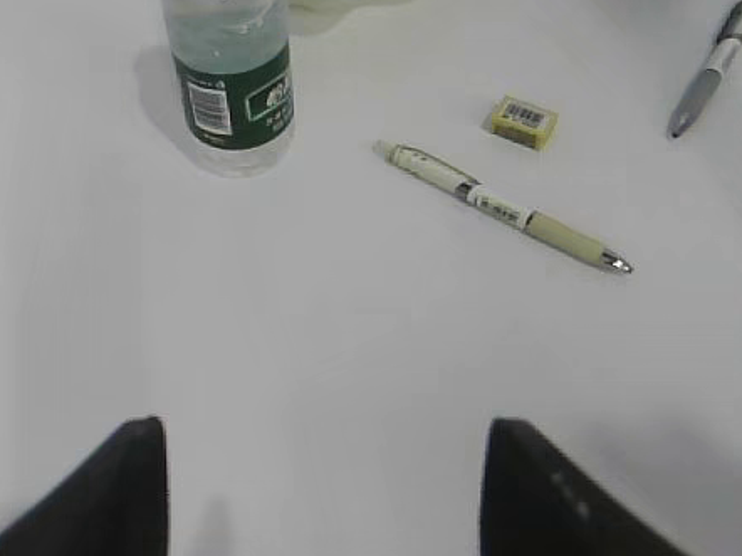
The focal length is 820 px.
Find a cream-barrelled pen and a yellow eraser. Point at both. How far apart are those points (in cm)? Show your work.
Cream-barrelled pen: at (410, 160), depth ≈ 44.9 cm
Yellow eraser: at (517, 120), depth ≈ 45.6 cm
Difference in the image plane ≈ 6.4 cm
Depth difference = 45.6 - 44.9 = 0.7 cm
Straight-line distance = sqrt(difference in the image plane^2 + depth difference^2) = sqrt(6.4^2 + 0.7^2) = 6.4 cm
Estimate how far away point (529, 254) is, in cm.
41.7
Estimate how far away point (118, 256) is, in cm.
42.7
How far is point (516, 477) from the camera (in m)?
0.101
